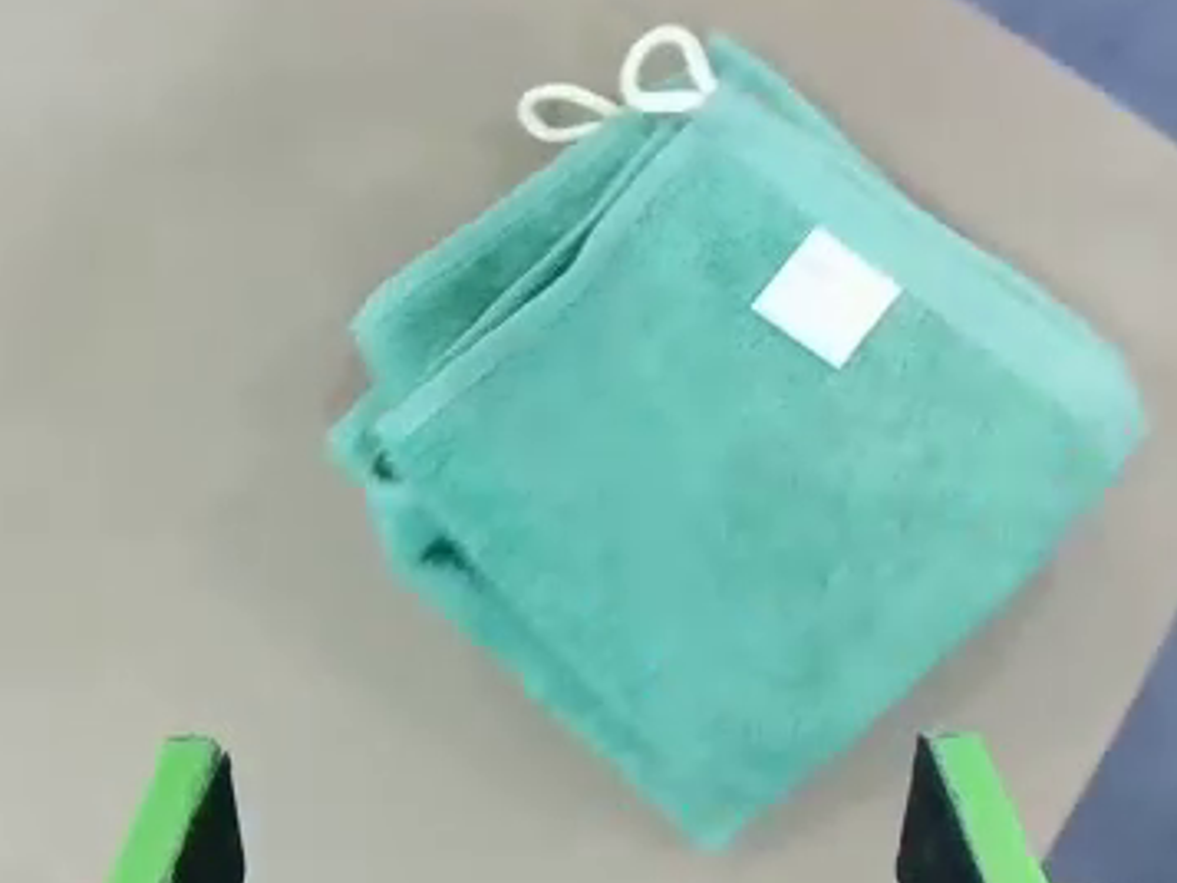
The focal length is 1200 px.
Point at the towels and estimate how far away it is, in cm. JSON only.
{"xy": [743, 453], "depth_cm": 34.2}
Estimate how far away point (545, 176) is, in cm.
35.9
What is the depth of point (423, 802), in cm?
37.7
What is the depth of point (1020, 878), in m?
0.105
